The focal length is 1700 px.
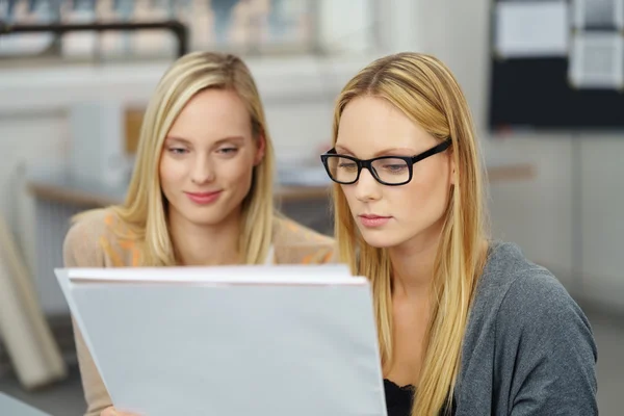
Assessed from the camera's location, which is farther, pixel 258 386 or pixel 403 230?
pixel 403 230

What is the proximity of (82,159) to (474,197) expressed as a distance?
4.69 m

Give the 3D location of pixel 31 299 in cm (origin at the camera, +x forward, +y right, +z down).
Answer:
(662, -109, 35)

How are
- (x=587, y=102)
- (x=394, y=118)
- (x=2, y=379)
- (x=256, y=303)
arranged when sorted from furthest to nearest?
(x=587, y=102) → (x=2, y=379) → (x=394, y=118) → (x=256, y=303)

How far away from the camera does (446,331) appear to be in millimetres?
2468

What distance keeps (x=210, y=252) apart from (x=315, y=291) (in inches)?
59.8

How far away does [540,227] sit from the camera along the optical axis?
30.0 feet

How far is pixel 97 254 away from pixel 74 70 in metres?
4.55

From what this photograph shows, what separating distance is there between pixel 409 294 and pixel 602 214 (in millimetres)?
5974

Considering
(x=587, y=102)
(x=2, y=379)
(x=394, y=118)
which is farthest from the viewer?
(x=587, y=102)

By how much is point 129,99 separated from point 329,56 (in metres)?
1.59

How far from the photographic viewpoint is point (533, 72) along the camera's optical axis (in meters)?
8.40

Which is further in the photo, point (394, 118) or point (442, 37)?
point (442, 37)

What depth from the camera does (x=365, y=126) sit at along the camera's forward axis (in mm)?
2441

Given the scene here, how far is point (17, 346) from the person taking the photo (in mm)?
6449

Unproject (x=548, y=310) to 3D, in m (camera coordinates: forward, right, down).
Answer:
(2.31, 0.32, 0.14)

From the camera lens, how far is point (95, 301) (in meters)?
2.03

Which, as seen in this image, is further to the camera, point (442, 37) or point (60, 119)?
point (442, 37)

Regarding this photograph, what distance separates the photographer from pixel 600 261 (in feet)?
28.3

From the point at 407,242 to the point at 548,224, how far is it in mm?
6510

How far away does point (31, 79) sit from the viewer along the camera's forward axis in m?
7.39

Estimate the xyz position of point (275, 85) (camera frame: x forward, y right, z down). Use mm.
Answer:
(8288, -180, -597)

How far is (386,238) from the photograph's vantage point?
245cm
